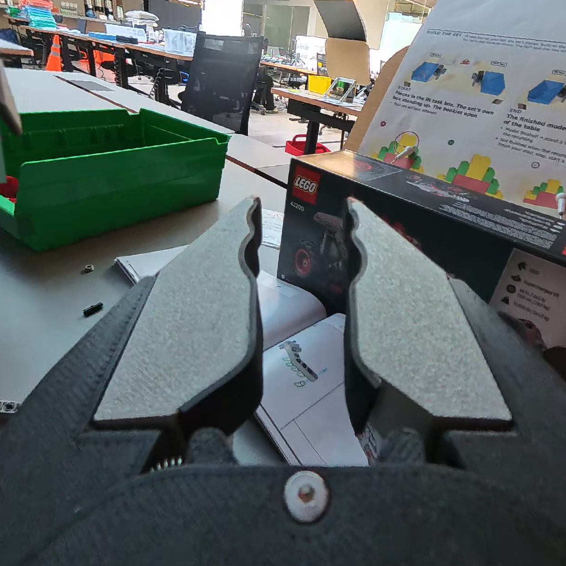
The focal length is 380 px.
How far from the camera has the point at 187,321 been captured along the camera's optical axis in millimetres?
84

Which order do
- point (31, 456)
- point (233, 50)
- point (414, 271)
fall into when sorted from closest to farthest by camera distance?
1. point (31, 456)
2. point (414, 271)
3. point (233, 50)

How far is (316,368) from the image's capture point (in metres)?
0.298

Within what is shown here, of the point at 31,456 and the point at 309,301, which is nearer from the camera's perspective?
the point at 31,456

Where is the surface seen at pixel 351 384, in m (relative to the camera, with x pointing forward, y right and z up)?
(0.079, 0.014, -0.020)

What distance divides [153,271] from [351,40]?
2067 mm

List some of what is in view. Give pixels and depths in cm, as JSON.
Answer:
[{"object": "set box", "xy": [439, 240], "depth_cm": 26.9}]

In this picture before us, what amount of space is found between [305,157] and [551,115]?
248 millimetres

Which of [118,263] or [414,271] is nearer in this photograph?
[414,271]

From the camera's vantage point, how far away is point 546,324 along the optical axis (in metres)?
0.240

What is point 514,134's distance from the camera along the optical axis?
14.02 inches

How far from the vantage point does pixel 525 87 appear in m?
0.354

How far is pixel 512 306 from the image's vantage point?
25.0 centimetres

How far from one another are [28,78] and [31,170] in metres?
1.350

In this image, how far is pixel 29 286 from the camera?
1.218ft

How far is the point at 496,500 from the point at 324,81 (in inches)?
108.41

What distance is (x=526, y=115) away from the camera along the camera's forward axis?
351 millimetres

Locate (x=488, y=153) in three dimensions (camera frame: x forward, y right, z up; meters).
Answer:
(0.368, 0.217, 0.138)
